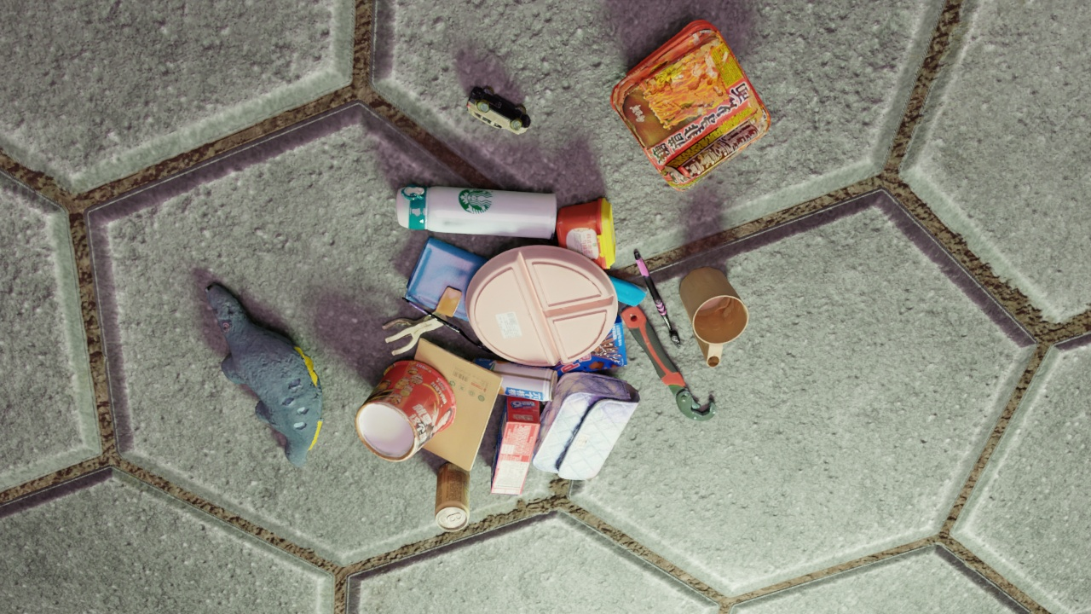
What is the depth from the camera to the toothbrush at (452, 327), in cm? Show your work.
Opposite edges: (405, 297), (491, 351)
True span parallel to the image plane ≈ 15.7 cm
Span in pixels = sqrt((491 - 405)^2 + (351 - 297)^2) = 102 px
Focal length ≈ 780 px
Depth = focal length * true span / span in pixels = 780 * 15.7 / 102 = 120.1 cm
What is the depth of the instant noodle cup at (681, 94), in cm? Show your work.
Opposite edges: (655, 50), (729, 158)
True span parallel to the image plane ≈ 17.7 cm
Span in pixels = sqrt((729 - 655)^2 + (158 - 50)^2) = 131 px
Depth = focal length * true span / span in pixels = 780 * 17.7 / 131 = 105.4 cm
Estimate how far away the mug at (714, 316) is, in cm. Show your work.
Opposite edges: (683, 277), (719, 362)
True span parallel to the image plane ≈ 14.2 cm
Span in pixels = sqrt((719 - 683)^2 + (362 - 277)^2) = 92 px
Depth = focal length * true span / span in pixels = 780 * 14.2 / 92 = 120.4 cm
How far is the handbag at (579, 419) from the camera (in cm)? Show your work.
Opposite edges: (610, 376), (559, 476)
True span parallel to the image plane ≈ 18.7 cm
Span in pixels = sqrt((610 - 559)^2 + (476 - 376)^2) = 112 px
Depth = focal length * true span / span in pixels = 780 * 18.7 / 112 = 130.2 cm
